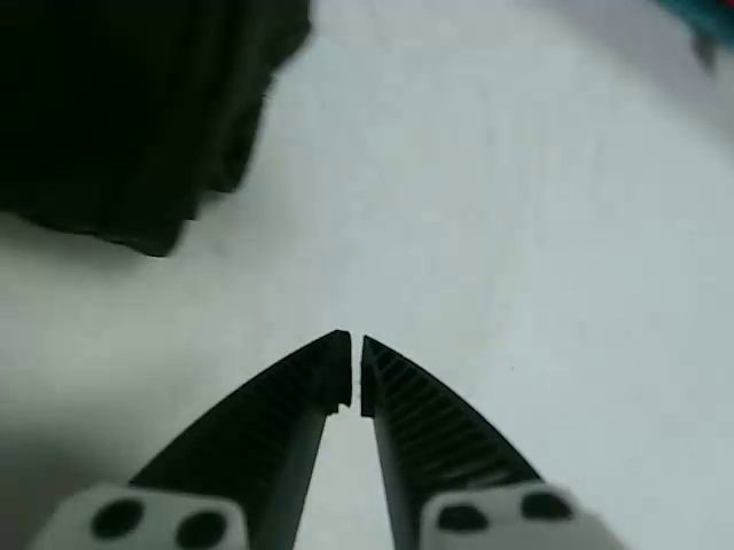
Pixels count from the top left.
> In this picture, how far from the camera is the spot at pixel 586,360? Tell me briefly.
Measured from the camera, the spot at pixel 586,360 is 200 mm away.
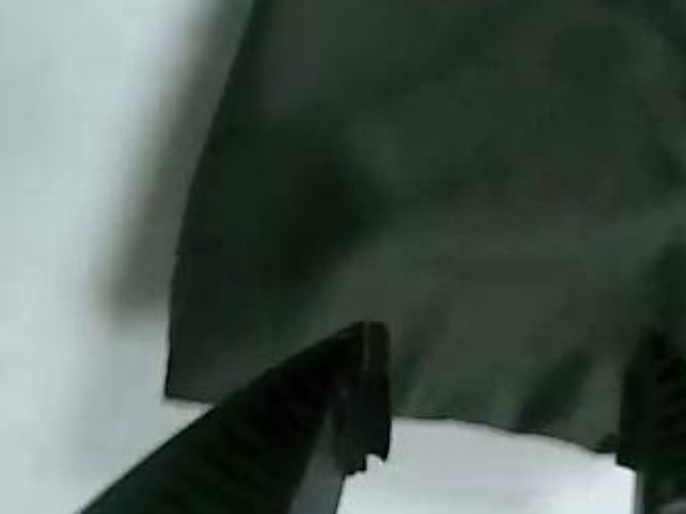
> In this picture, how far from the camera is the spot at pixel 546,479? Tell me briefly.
Measured from the camera, the spot at pixel 546,479 is 308 mm away.
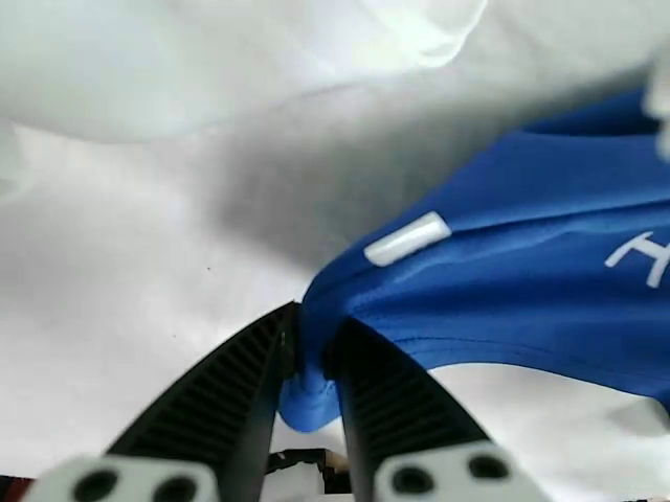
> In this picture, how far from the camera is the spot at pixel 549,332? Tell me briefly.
Measured from the camera, the spot at pixel 549,332 is 168 mm away.
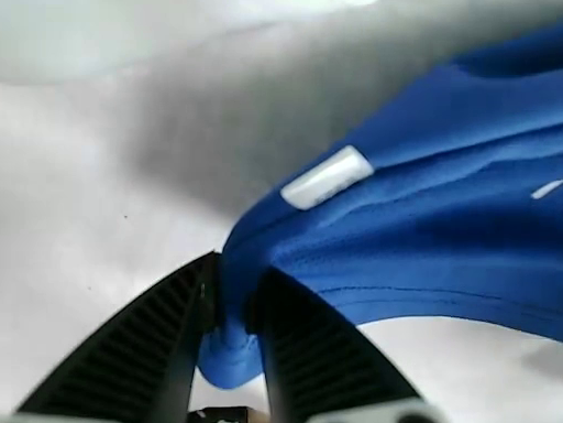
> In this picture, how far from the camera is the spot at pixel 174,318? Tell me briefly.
Measured from the camera, the spot at pixel 174,318 is 107 mm away.
